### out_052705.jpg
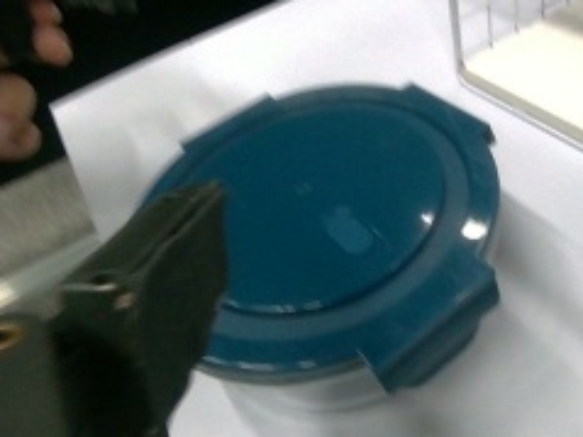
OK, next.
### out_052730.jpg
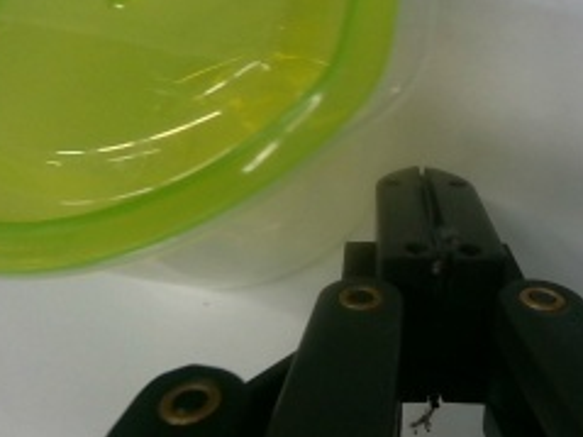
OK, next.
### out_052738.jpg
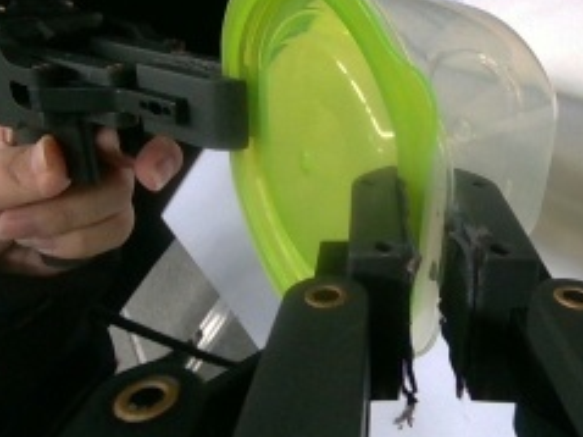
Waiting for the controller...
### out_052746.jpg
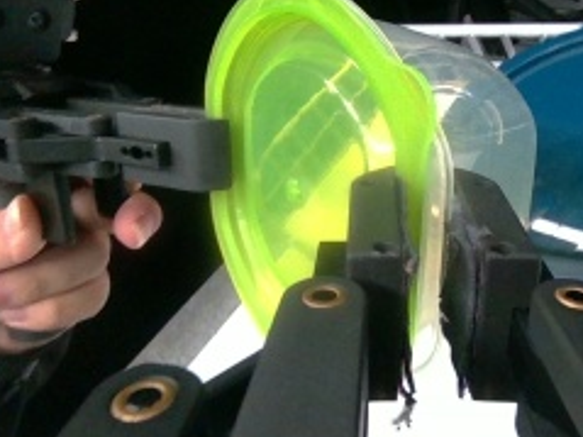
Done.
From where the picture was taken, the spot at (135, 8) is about 109 cm away.
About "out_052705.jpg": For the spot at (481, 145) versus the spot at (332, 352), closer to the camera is the spot at (332, 352).
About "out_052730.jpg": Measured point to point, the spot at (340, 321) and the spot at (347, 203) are 6 cm apart.
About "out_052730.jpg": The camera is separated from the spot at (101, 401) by 13 cm.
